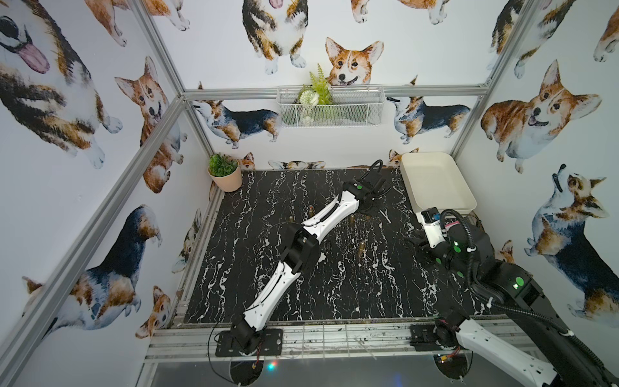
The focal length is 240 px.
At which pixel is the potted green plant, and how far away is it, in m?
(224, 169), 1.054 m
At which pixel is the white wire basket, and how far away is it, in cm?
(320, 106), 85.7 cm
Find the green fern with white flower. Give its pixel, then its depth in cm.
(319, 93), 83.2 cm
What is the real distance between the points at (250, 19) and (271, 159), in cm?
60.6
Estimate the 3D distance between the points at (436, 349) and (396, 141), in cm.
82.6
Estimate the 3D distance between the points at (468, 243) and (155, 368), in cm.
92.3
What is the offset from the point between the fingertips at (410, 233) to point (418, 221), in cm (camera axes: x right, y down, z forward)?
-0.9, -4.5, -8.3
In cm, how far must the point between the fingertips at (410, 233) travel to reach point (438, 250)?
12.1
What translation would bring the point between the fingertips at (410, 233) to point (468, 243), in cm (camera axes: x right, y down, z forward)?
3.6, -1.8, -21.6
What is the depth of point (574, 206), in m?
0.656
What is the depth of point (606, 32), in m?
0.578
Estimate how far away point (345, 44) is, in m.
0.845
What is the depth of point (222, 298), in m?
0.843
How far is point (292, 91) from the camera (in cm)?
91.6
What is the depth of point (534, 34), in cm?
76.2
